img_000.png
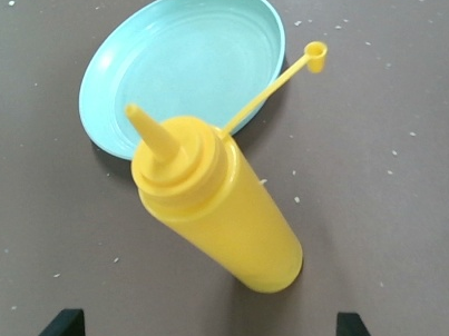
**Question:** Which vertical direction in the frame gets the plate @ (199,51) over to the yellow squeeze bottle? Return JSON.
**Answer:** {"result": "down"}

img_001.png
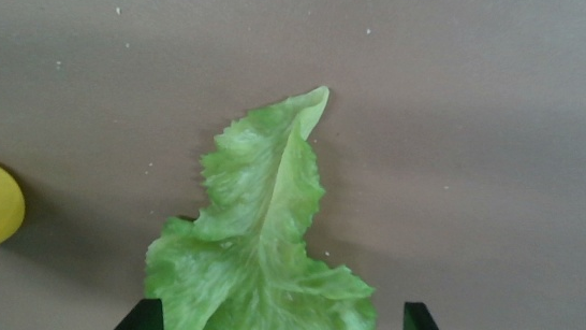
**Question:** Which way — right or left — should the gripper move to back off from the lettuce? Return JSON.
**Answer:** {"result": "right"}

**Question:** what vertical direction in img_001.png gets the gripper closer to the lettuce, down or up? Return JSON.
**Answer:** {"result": "down"}

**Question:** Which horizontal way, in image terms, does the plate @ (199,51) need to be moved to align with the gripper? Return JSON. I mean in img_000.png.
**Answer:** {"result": "right"}

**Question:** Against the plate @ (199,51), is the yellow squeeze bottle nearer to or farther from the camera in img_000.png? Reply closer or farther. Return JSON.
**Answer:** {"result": "closer"}

